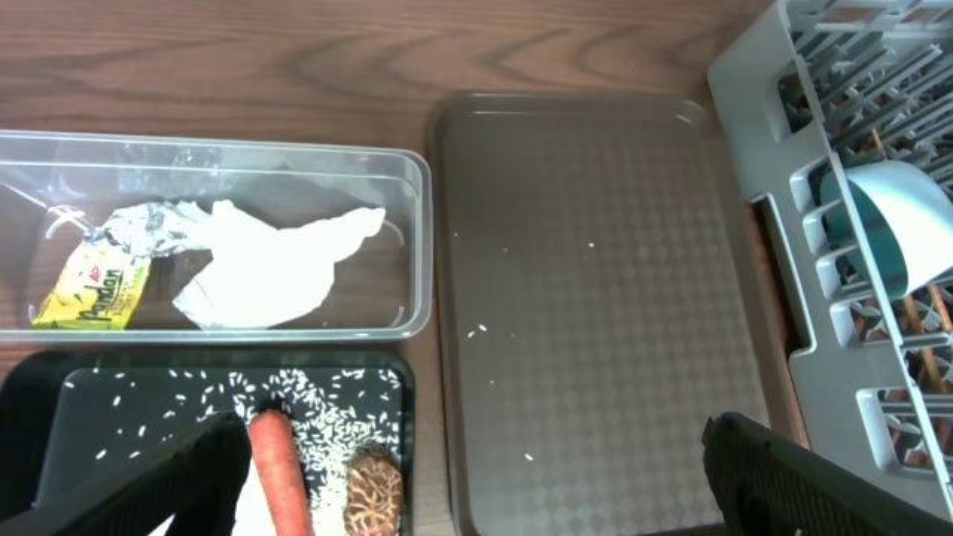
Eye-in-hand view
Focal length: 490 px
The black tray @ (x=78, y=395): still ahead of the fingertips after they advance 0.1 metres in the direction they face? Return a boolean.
True
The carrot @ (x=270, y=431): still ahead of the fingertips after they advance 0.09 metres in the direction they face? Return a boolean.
True
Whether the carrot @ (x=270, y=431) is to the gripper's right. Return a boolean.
False
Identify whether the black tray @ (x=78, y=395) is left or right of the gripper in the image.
Left
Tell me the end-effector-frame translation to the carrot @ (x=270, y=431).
Left: 0.148 metres, down: 0.180 metres, forward: 0.183 metres
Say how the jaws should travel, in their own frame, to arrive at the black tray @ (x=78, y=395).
Left: 0.296 metres, down: 0.167 metres, forward: 0.203 metres
